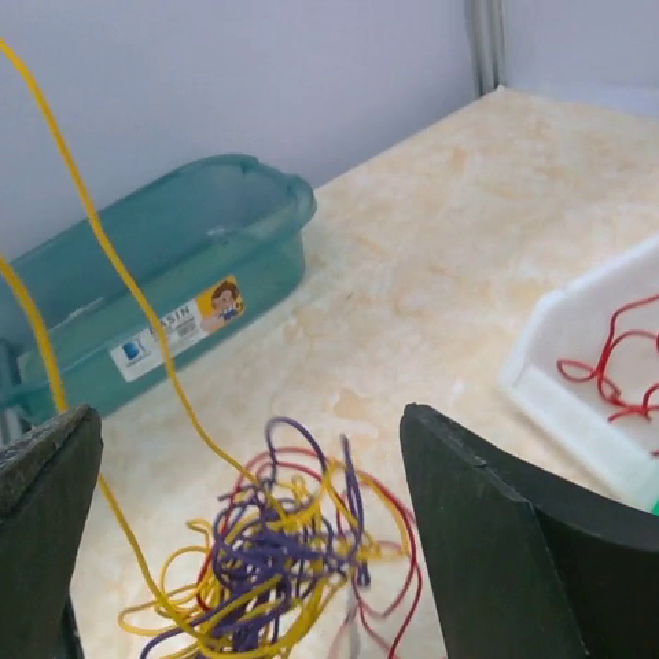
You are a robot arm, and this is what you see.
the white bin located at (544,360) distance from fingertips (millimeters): 295
